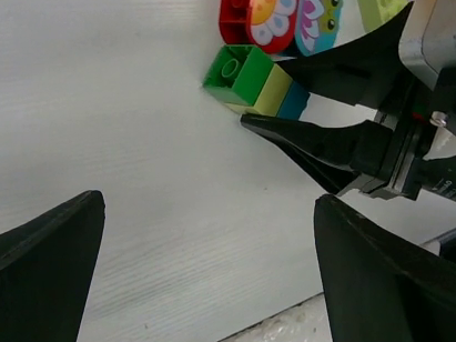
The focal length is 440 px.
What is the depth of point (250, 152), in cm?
31.7
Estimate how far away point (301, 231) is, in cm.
36.8
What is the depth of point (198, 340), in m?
0.34
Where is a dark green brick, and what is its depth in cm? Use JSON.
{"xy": [237, 76], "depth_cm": 25.4}
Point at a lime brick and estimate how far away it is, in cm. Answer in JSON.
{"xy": [383, 0], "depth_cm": 32.4}
